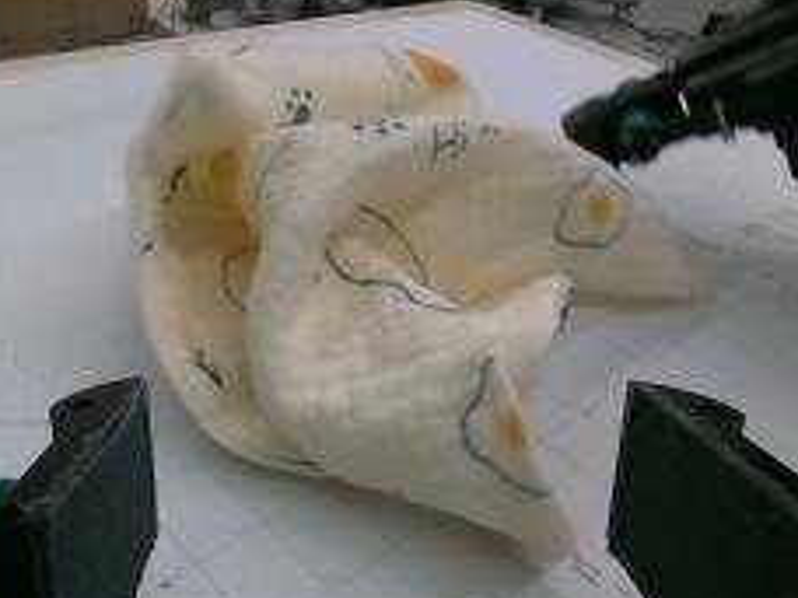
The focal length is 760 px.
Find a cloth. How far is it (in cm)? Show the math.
Pixel: (376, 229)
Edge pixels: (129, 158), (547, 355)
Span in the image = sqrt((547 - 129)^2 + (355 - 158)^2) = 462 px
Real span: about 12.8 cm
Depth = focal length * real span / span in the image = 760 * 12.8 / 462 = 21.1 cm
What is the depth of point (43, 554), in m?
0.069
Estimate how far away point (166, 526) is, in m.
0.174
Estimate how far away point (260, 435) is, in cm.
19.0
